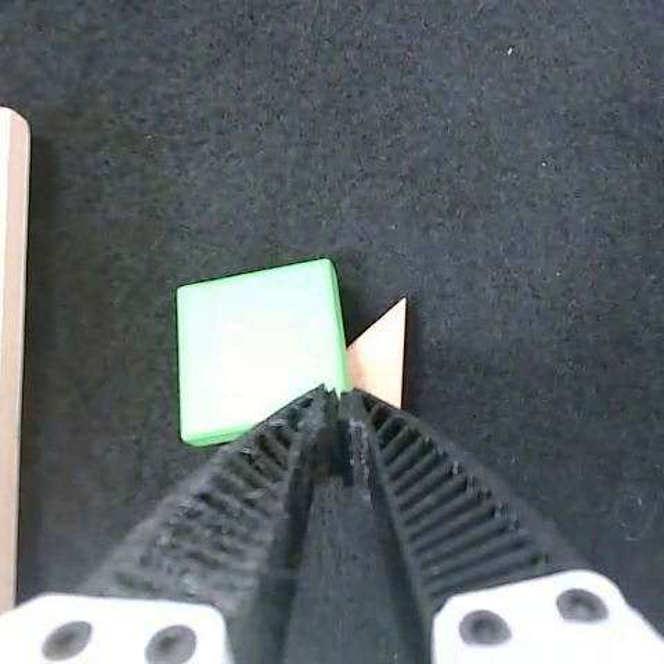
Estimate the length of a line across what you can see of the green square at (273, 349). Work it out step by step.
True span: about 3.6 cm
Opposite edges: (177, 368), (343, 337)
Apparent span = sqrt((343 - 177)^2 + (368 - 337)^2) = 169 px
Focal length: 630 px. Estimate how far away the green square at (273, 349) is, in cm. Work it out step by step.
Distance from the camera = focal length * true span / apparent span = 630 * 3.6 / 169 = 13.4 cm
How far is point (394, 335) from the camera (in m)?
0.140
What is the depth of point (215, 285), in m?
0.137
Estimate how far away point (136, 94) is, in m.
0.153
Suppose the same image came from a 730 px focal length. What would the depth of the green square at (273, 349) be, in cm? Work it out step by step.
Distance from the camera = focal length * true span / apparent span = 730 * 3.6 / 169 = 15.6 cm
